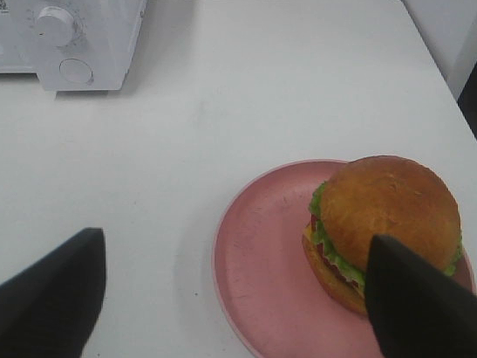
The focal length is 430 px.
My fingers vs the microwave at [92, 15]: how far apart, left to right in cm? Say it as you would aloud.
left fifteen centimetres

My fingers vs the pink plate at [263, 269]: how far apart, left to right in cm? Say it as you would aloud.
right two centimetres

Vertical misalignment, gripper frame, to the microwave at [92, 15]: how much and which way in cm? Say it as you would aloud.
up five centimetres

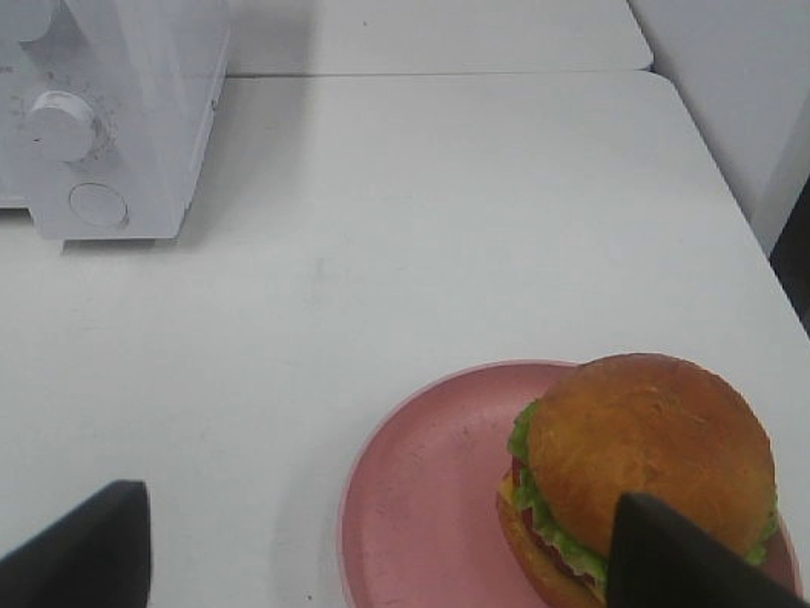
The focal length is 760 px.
My fingers vs the microwave at [83, 108]: how far apart, left to right in cm? Say it as you would aloud.
left seventeen centimetres

Vertical misalignment, gripper frame, to the microwave at [83, 108]: how much and which way in cm? Say it as you would aloud.
up four centimetres

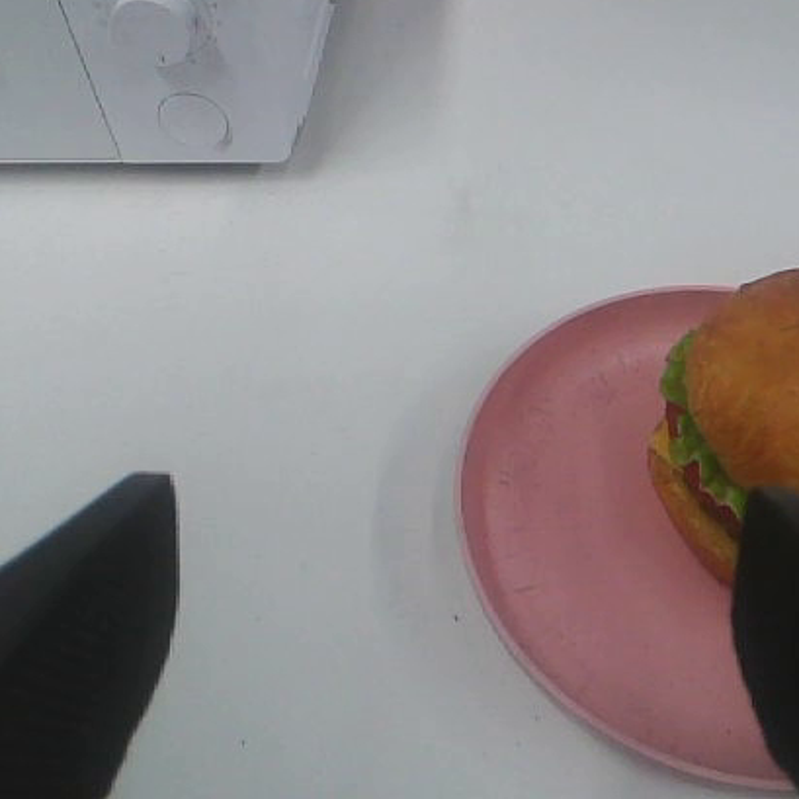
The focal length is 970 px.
My fingers vs the round pink plate at [575, 528]: how far apart, left to right in cm? Say it as you would aloud.
right four centimetres

